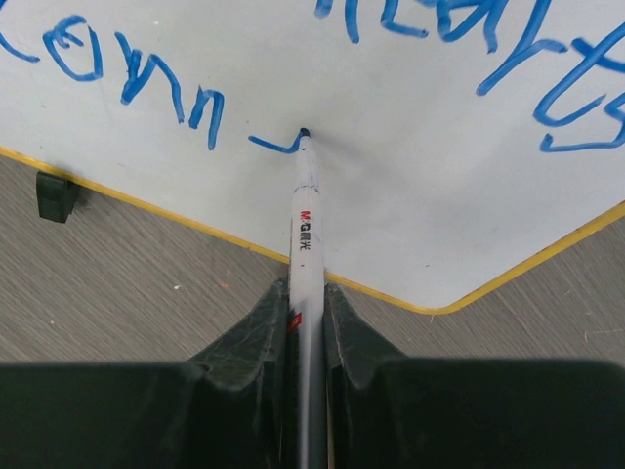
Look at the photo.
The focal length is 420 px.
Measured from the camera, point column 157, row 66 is 150 millimeters away.
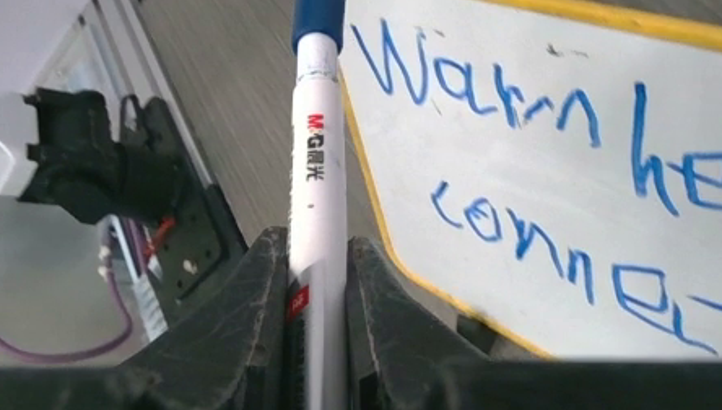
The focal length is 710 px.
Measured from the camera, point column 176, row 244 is 602 millimeters away.
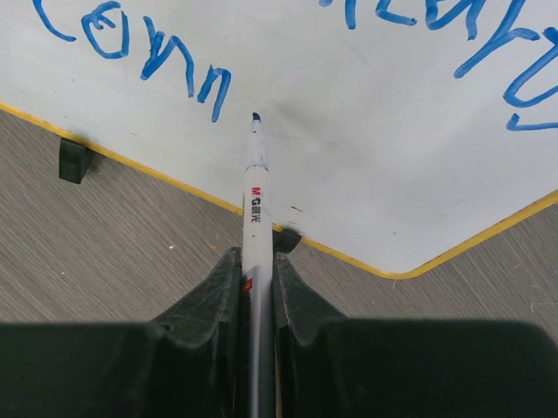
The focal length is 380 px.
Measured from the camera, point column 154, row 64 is 172 millimeters away.
